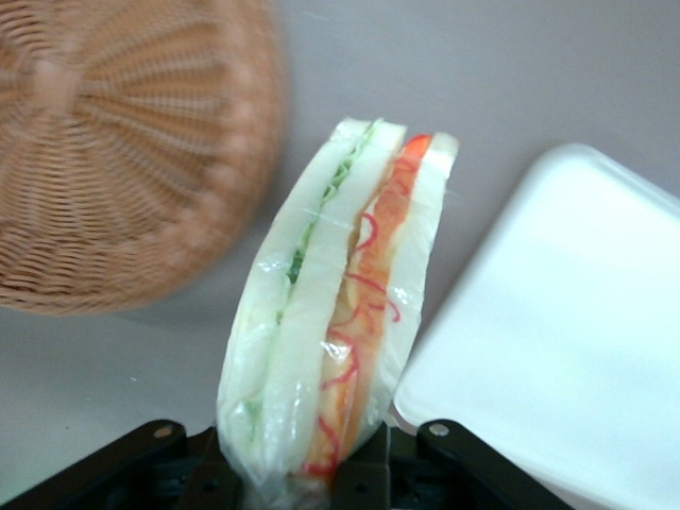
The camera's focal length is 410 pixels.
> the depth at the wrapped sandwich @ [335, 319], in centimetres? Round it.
11 cm
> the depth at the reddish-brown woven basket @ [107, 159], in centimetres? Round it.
28 cm
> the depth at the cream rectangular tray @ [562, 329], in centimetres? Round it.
35 cm
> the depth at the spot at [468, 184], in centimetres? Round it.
31 cm
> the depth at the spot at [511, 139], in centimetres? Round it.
30 cm
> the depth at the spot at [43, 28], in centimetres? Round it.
26 cm
